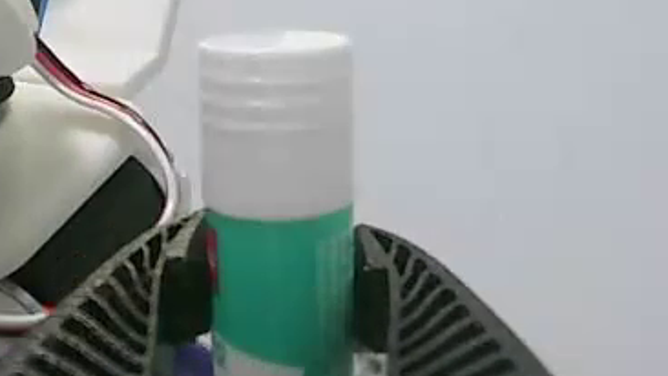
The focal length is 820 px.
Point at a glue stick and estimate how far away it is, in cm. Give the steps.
Pixel: (274, 174)
Endpoints: (218, 276), (353, 274)
Apparent size = √((353 − 218)² + (276 − 274)²) = 135 px
Real size ≈ 1.9 cm
Distance from the camera = focal length × real size / apparent size = 820 × 1.9 / 135 = 11.5 cm
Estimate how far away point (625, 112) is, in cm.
45.1
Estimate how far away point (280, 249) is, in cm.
11.4
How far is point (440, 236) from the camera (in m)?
0.502
